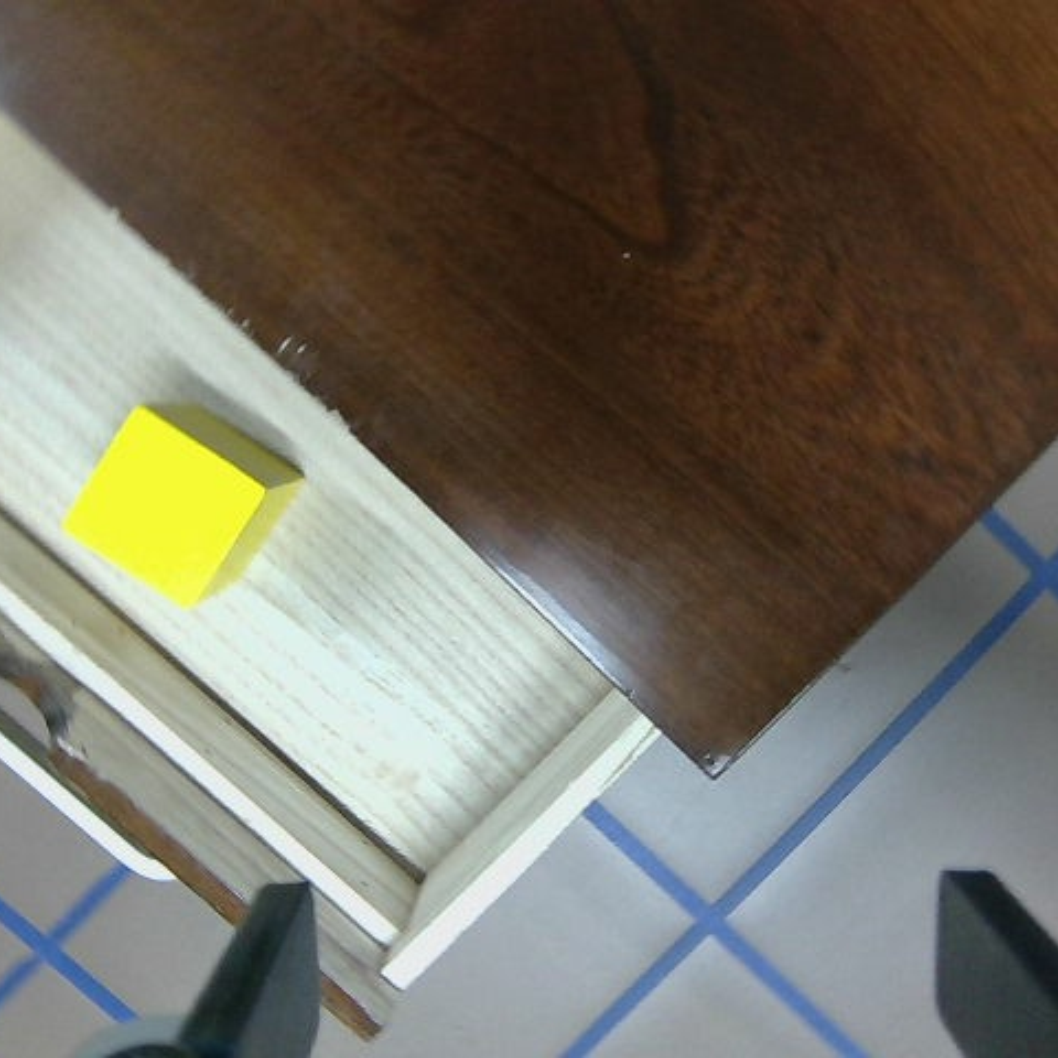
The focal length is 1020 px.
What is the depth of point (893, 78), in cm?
28.3
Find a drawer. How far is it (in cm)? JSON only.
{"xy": [364, 721], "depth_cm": 39.2}
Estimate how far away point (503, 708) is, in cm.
39.1
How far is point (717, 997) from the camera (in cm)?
52.7
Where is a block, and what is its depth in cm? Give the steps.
Location: (184, 497)
Edge pixels: (106, 453), (257, 549)
Apparent span = √((257 - 106)² + (549 - 453)²) = 179 px
Physical span ≈ 5.7 cm
Depth = focal length × physical span / apparent span = 1020 × 5.7 / 179 = 32.5 cm
